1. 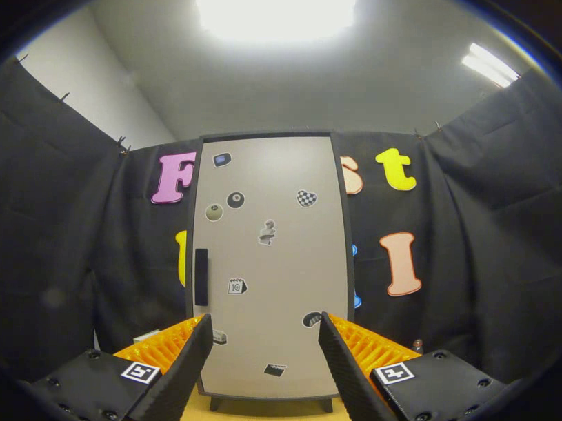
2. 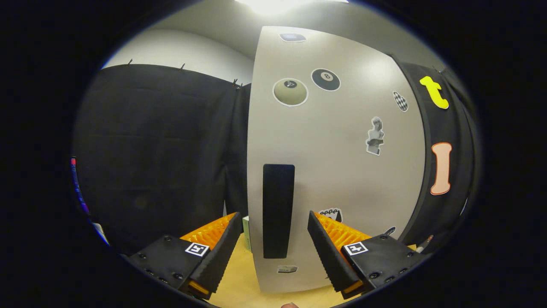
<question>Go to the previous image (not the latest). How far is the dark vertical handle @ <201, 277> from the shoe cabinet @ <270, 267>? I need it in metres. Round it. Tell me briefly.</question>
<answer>Around 0.15m.</answer>
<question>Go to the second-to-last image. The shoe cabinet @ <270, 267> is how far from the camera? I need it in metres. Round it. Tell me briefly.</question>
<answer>0.46m or so.</answer>
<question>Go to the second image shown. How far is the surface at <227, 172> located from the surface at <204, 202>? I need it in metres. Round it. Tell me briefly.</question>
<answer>0.30m or so.</answer>
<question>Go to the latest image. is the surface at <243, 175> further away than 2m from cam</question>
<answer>no</answer>
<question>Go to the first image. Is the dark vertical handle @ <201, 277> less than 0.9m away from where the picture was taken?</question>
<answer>yes</answer>
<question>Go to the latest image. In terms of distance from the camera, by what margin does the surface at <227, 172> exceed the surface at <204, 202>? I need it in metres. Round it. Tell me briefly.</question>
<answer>by 0.15m</answer>
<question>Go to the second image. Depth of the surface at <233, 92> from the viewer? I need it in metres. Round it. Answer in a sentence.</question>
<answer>The surface at <233, 92> sits about 1.05m away.</answer>
